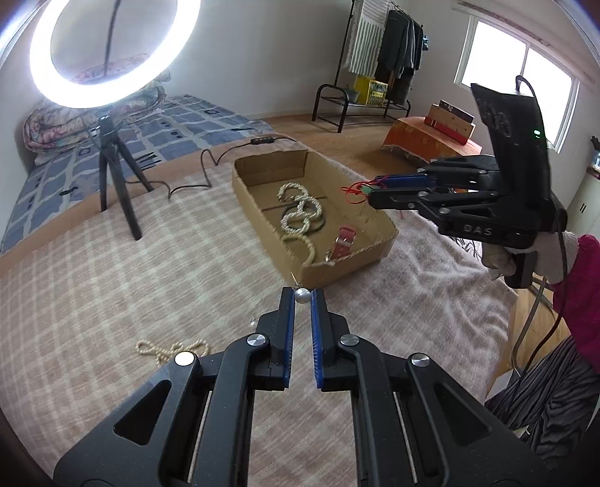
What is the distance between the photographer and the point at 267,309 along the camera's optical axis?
26.2 centimetres

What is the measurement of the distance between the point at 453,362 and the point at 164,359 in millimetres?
359

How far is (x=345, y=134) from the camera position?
177.8 cm

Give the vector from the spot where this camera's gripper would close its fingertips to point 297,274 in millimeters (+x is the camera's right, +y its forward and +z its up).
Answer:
(-3, 123, -6)

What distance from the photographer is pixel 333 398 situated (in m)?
0.20

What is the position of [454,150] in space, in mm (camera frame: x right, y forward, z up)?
(1053, 1254, 595)

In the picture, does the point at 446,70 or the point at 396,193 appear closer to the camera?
the point at 396,193

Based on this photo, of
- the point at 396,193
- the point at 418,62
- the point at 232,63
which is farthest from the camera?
the point at 418,62

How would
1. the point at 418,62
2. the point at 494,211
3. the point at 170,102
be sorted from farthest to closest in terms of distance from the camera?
the point at 418,62
the point at 170,102
the point at 494,211

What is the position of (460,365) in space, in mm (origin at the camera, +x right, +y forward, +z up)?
(221, 226, -179)

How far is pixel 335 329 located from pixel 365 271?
25.2 centimetres

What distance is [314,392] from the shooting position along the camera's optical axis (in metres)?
0.20

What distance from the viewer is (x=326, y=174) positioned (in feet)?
1.42

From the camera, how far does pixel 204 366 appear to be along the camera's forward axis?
0.224ft

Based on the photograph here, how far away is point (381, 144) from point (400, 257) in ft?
5.75

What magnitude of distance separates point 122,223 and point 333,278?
363 mm

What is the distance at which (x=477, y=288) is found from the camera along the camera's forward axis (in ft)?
1.08

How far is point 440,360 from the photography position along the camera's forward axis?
23.3 cm

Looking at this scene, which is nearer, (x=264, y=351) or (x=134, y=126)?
(x=264, y=351)

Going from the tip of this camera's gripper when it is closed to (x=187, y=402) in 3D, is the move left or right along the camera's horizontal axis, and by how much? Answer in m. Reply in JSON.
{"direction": "left", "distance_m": 0.034}

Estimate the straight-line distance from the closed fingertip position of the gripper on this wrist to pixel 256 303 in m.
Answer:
0.15

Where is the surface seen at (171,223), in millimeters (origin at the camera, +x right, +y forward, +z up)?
(-211, 337, 22)

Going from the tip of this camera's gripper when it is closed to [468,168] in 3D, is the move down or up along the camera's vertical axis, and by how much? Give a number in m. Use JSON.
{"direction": "up", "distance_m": 0.102}

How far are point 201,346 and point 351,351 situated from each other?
203mm

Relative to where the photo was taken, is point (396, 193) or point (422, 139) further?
point (422, 139)

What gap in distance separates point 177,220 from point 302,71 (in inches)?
79.37

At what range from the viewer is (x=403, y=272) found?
335mm
